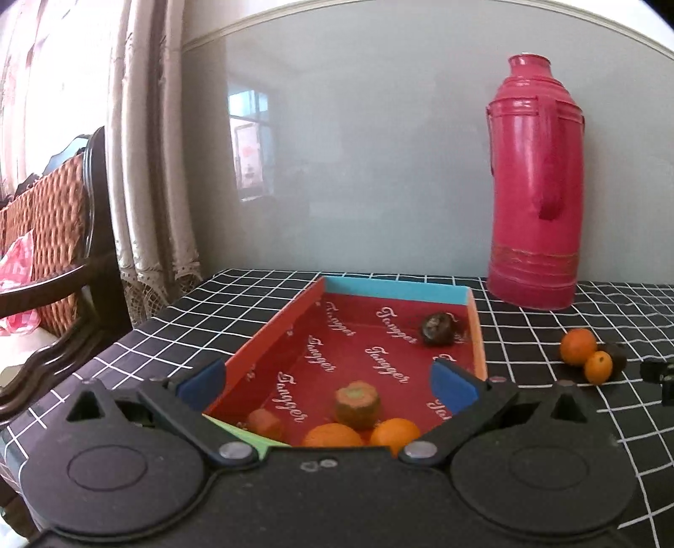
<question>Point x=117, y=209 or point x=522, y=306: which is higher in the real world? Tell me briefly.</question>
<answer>Point x=117, y=209 is higher.</answer>
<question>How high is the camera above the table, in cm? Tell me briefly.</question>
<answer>It's 17.7 cm up.</answer>
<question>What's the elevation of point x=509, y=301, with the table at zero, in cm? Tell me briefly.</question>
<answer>Its height is 0.0 cm.</answer>
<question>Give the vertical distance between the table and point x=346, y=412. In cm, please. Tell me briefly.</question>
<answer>Its height is 2.1 cm.</answer>
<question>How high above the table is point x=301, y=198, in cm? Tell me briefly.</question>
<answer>It's 12.7 cm up.</answer>
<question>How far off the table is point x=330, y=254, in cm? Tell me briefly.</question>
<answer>Its height is 2.2 cm.</answer>
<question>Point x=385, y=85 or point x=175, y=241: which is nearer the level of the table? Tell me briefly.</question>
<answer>It's point x=175, y=241.</answer>
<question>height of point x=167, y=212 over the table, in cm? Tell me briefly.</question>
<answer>Its height is 13.5 cm.</answer>
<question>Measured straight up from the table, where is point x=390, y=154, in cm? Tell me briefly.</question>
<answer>Its height is 20.3 cm.</answer>
